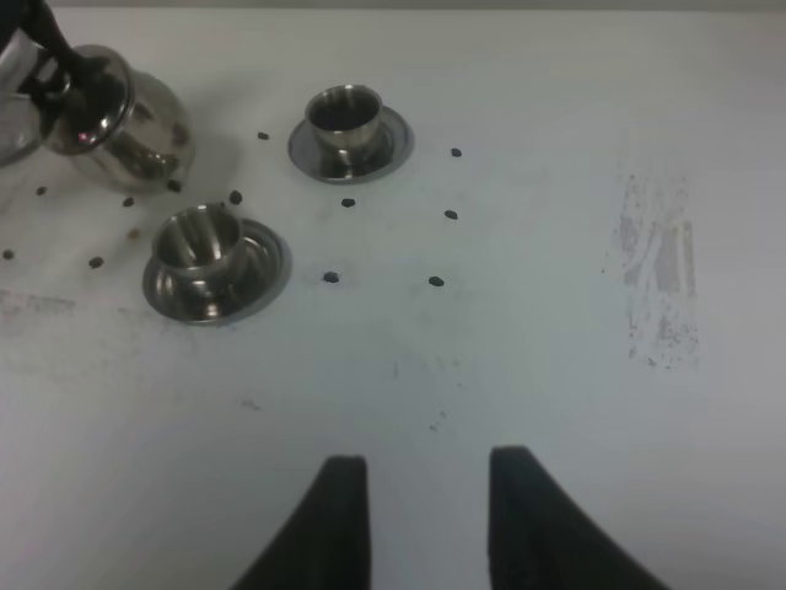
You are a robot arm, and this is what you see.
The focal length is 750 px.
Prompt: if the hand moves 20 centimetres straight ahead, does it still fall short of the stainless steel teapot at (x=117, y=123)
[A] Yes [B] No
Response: A

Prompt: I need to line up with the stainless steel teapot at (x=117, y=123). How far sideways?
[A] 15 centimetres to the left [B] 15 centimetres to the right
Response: A

